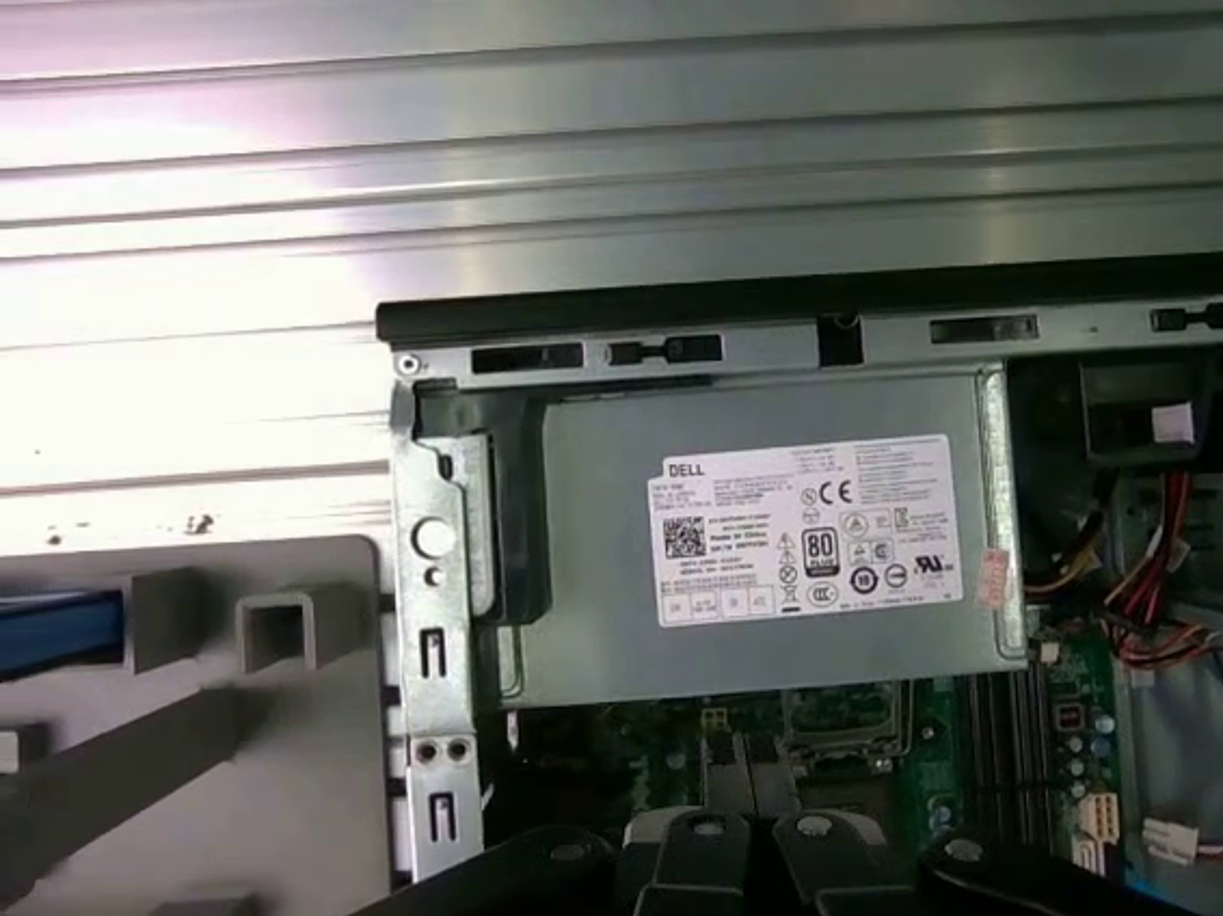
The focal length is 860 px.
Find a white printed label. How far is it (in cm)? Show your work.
Pixel: (813, 528)
Endpoints: (654, 543), (955, 517)
Span in the image = sqrt((955 - 654)^2 + (543 - 517)^2) = 302 px
Physical span ≈ 7.7 cm
Distance from the camera = focal length * physical span / span in the image = 860 * 7.7 / 302 = 21.9 cm
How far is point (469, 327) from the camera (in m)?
0.205
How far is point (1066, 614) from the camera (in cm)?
35.1
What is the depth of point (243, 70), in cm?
38.1
